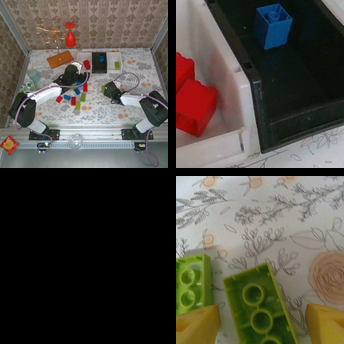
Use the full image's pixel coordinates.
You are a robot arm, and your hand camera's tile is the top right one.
Is the black tray @ (312, 117) less than 5 inches out from the lens? Answer yes or no.
Answer: no
i need the depth for the surface at (271, 9)
Report lengths in inches.
Answer: 14.6
Give the depth of the surface at (332, 114) relative to the camera. Report lengths in inches.
Answer: 11.3
What's the as-the-crow-flies distance from the black tray @ (312, 117) to the surface at (241, 72)? Report lengths in inches.
Answer: 3.1
